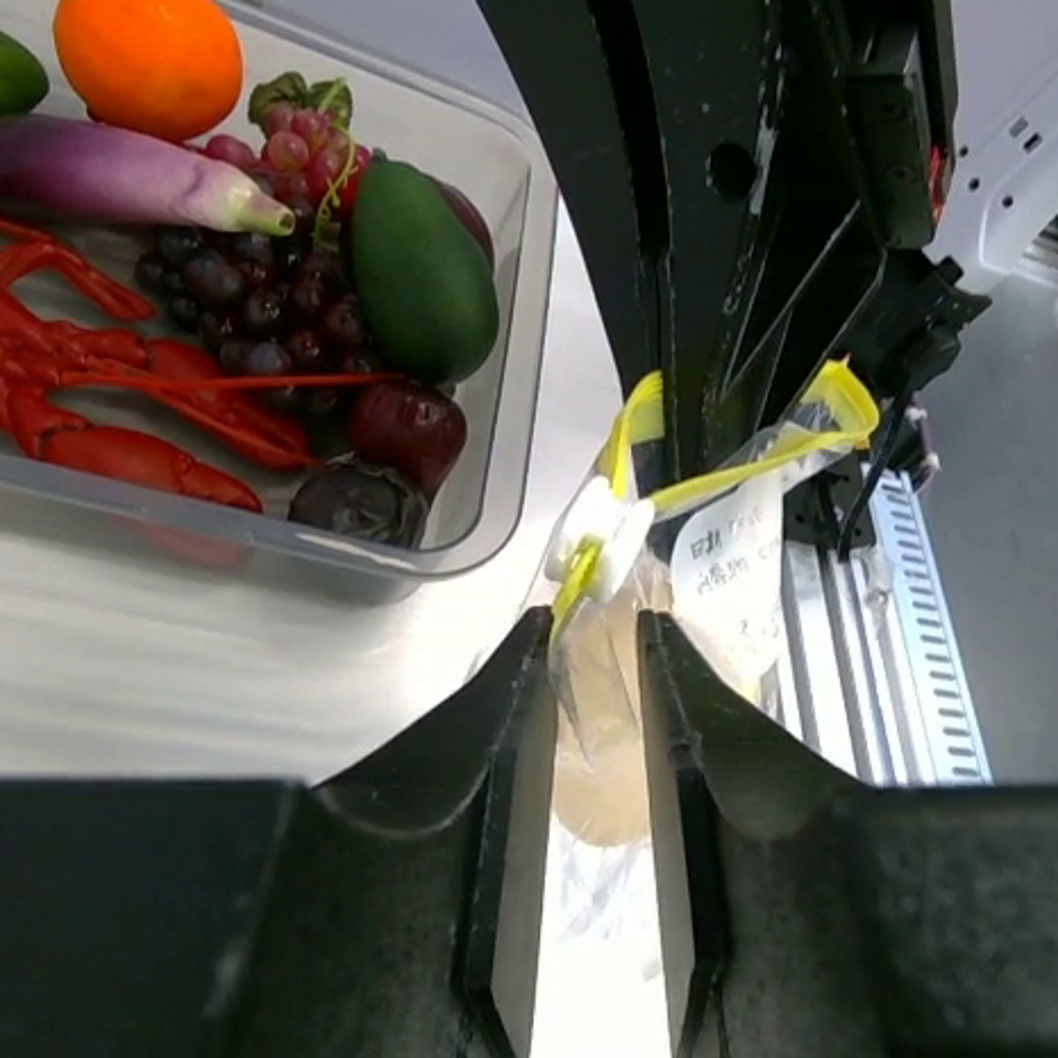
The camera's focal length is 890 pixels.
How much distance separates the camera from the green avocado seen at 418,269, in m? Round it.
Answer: I'd say 0.38m.
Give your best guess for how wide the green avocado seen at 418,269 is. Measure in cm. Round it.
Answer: Probably around 6cm.
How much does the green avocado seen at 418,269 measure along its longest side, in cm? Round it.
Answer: Somewhere around 10cm.
